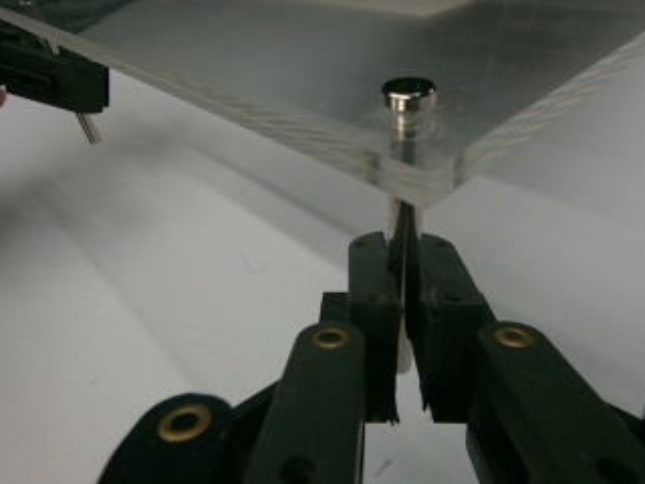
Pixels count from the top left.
> Which of these two is further from the camera: the spot at <238, 323>, the spot at <23, 212>?
Of the spot at <238, 323> and the spot at <23, 212>, the one farther from the camera is the spot at <23, 212>.
> Which of these two is further from the camera: the spot at <61, 51>, the spot at <593, 345>?
Of the spot at <61, 51> and the spot at <593, 345>, the one farther from the camera is the spot at <61, 51>.
> Which of these two is further from the camera: the spot at <25, 404>, the spot at <452, 307>?
Of the spot at <25, 404> and the spot at <452, 307>, the one farther from the camera is the spot at <25, 404>.
